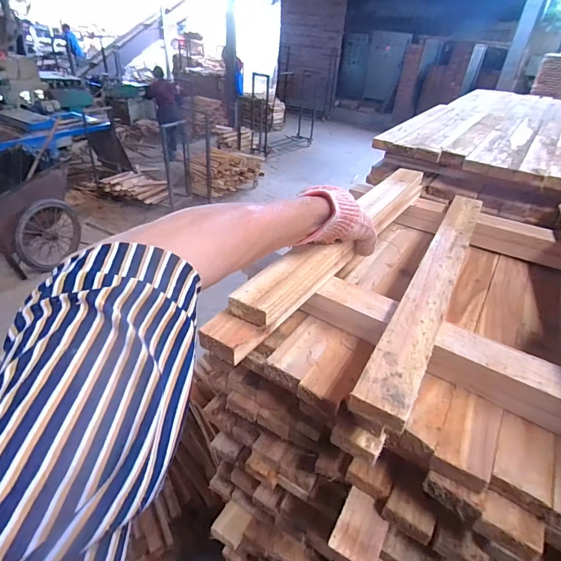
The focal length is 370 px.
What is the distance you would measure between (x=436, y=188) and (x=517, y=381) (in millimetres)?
472

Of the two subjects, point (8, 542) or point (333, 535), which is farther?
point (333, 535)

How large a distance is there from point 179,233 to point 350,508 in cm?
29.9

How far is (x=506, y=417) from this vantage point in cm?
33.5

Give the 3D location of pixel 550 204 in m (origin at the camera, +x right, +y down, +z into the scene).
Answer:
(0.467, -0.131, 0.642)

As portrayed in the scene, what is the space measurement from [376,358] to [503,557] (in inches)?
8.06

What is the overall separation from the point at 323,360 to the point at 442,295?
0.465 ft

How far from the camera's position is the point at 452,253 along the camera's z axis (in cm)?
46.3

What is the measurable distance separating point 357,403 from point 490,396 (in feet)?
0.504

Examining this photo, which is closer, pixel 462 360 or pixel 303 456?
pixel 462 360

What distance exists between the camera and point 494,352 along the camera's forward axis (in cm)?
34.9

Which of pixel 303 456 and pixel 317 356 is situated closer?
pixel 317 356

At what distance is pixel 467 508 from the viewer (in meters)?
0.289

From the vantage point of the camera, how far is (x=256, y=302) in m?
0.321

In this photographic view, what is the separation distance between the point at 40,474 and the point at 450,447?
0.293 m

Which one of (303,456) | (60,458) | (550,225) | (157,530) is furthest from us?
(157,530)

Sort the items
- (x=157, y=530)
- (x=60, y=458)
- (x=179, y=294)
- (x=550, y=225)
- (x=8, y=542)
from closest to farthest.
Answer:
(x=8, y=542) < (x=60, y=458) < (x=179, y=294) < (x=550, y=225) < (x=157, y=530)

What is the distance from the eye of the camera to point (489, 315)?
0.460m

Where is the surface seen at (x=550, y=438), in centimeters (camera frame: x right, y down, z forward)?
(22.9, 13.4, 31.5)

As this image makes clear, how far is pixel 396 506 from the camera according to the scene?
336 millimetres

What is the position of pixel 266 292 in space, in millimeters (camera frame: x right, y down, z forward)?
(-13, 11, 334)

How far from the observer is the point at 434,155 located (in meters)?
0.691

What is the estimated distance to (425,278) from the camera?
410mm
